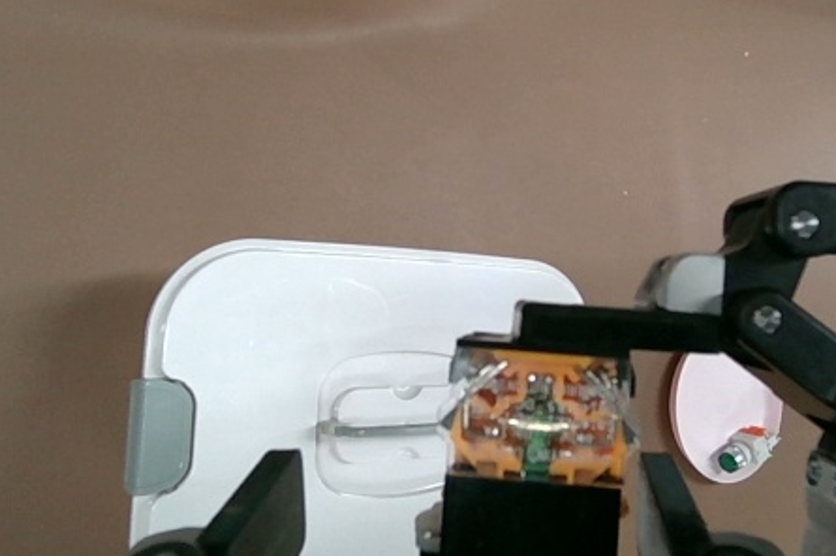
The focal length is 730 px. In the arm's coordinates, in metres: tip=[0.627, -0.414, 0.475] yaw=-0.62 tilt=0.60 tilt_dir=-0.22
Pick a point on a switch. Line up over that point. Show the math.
Switch: at (538, 421)
Where the gripper would land: (469, 505)
Error right in the picture ~ 0.003 m
Error up in the picture ~ 0.021 m
Picture right, in the arm's axes = (cos(yaw), sin(yaw)) = (cos(-0.62), sin(-0.62)) = (0.814, -0.581)
Picture up, in the arm's axes = (-sin(yaw), cos(yaw)) = (0.581, 0.814)
Move = error right * picture right + error up * picture up = 0.003 * (0.814, -0.581) + 0.021 * (0.581, 0.814) = (0.015, 0.015) m
Target = tip + move = (0.627, -0.414) + (0.015, 0.015) = (0.642, -0.399) m
Distance to move = sqrt(0.015**2 + 0.015**2) = 0.021 m
Lined up before the move (within 0.02 m)? 0.021 >= 0.02, so no
